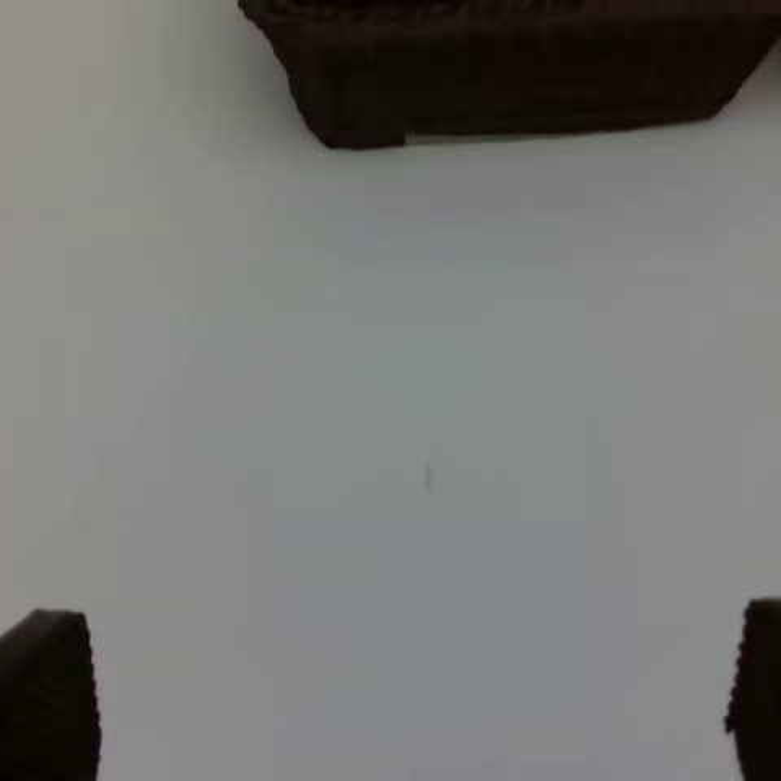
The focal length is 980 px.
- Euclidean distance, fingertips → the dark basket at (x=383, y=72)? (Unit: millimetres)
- 407 mm
